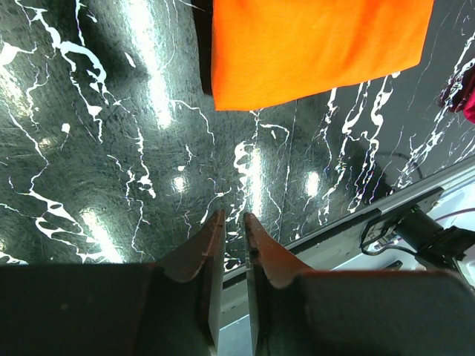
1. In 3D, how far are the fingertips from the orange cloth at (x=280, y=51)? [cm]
About 11.3 cm straight-line.
